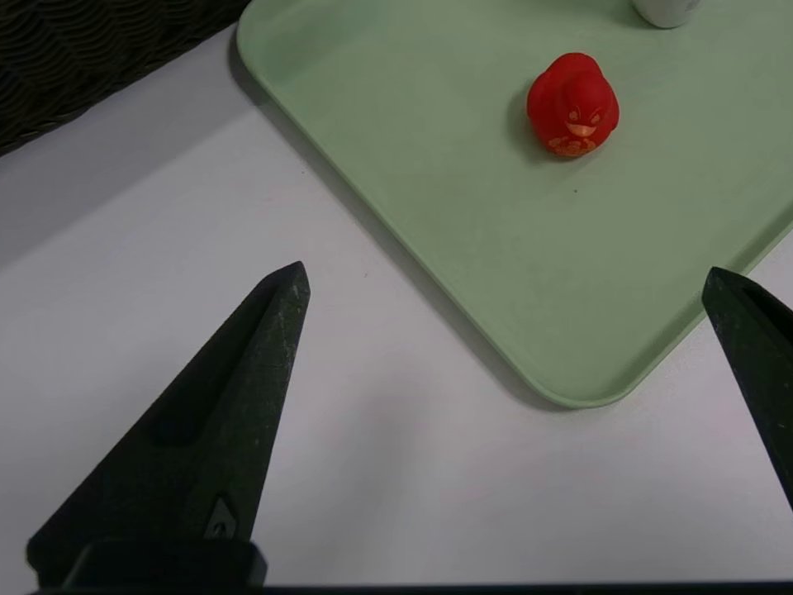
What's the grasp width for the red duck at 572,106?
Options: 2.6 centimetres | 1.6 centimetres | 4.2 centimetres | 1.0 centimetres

4.2 centimetres

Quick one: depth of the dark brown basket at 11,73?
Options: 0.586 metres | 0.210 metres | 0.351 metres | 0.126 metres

0.210 metres

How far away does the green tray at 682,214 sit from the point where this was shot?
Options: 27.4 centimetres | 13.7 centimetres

27.4 centimetres

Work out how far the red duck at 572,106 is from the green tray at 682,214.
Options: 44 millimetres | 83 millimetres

83 millimetres

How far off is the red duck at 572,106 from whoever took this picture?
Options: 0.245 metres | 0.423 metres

0.245 metres

